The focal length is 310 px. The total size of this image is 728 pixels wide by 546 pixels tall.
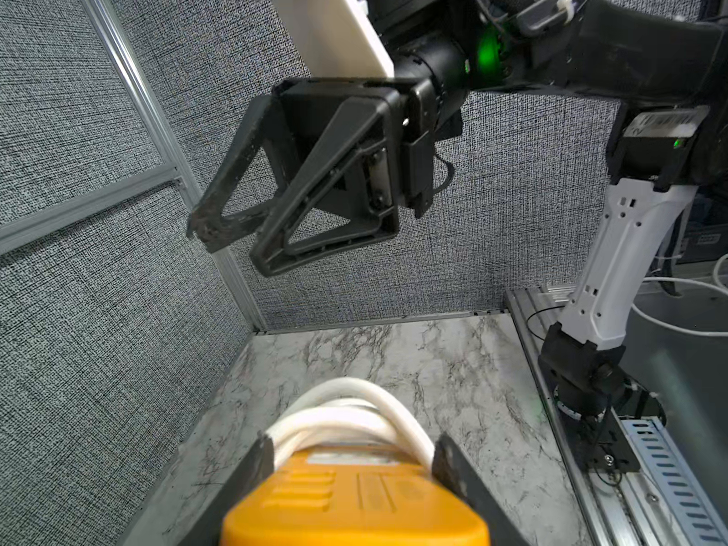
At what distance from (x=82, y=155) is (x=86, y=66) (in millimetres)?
166

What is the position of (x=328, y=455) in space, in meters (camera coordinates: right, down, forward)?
(-0.011, 0.054, 0.095)

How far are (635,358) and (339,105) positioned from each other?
2.187 ft

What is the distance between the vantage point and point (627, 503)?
39.2cm

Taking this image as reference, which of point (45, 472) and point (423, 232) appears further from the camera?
point (423, 232)

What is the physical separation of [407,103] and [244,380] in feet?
2.364

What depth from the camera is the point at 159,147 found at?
678mm

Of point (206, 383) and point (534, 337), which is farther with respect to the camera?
point (206, 383)

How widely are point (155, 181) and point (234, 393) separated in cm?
47.9

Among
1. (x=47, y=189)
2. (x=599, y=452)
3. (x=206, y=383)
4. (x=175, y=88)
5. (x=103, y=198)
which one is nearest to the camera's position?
(x=599, y=452)

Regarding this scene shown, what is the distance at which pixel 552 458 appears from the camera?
454mm

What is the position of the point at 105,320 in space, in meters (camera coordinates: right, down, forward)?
(-0.484, 0.083, 0.542)

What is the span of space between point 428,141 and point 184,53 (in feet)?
2.256

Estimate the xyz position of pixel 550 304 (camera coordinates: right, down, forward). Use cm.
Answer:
(41.0, 6.6, 69.9)

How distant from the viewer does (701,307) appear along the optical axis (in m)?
0.611

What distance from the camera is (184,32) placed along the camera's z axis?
1.933 feet

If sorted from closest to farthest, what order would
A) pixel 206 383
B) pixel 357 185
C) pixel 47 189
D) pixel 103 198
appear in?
pixel 357 185
pixel 47 189
pixel 103 198
pixel 206 383

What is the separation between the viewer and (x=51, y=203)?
1.577ft

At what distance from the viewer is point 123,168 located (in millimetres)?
602

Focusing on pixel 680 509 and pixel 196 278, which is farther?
pixel 196 278

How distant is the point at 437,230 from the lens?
72.2 cm

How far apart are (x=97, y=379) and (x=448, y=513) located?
68.9 centimetres

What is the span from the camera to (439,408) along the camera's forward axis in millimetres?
556
